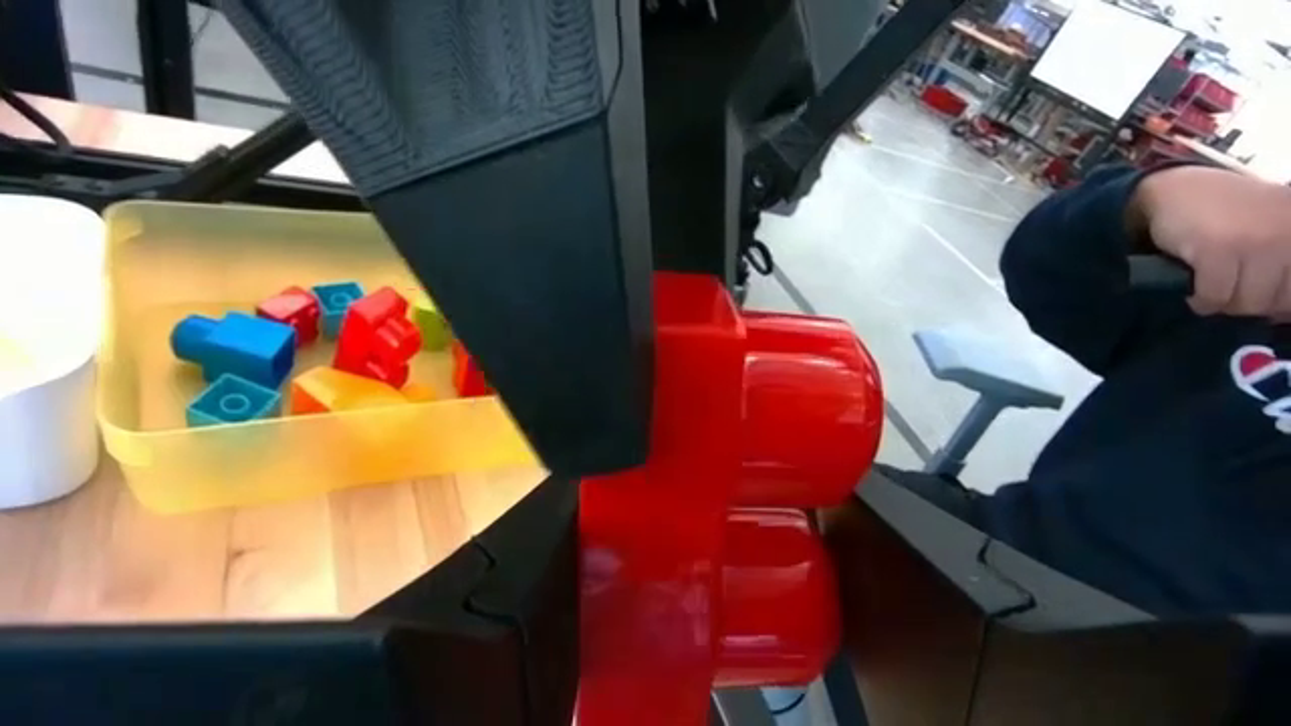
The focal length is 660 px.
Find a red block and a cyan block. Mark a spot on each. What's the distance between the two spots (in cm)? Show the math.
Red block: at (378, 343), depth ≈ 37.8 cm
Cyan block: at (235, 402), depth ≈ 34.7 cm
Offset across the image ≈ 7.2 cm
Depth offset = 37.8 − 34.7 = 3.1 cm
Distance = √(offset across the image² + depth offset²) = √(7.2² + 3.1²) = 7.8 cm
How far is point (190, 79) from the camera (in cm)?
122.4
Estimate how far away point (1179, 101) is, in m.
4.125
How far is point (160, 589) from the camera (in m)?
0.285
